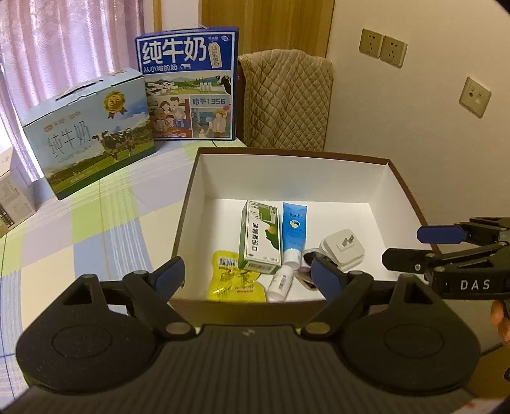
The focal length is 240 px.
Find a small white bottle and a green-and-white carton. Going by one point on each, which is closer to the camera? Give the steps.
Small white bottle: pixel (279, 288), depth ≈ 30.7 cm
Green-and-white carton: pixel (259, 245), depth ≈ 33.8 cm
Compare the depths: 30.7 < 33.8
Closer to the camera: small white bottle
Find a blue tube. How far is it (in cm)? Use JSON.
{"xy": [295, 214], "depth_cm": 42.7}
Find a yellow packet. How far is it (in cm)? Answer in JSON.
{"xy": [231, 283], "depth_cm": 31.1}
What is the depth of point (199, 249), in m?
0.364
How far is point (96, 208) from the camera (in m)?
0.416
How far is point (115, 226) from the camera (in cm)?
39.2
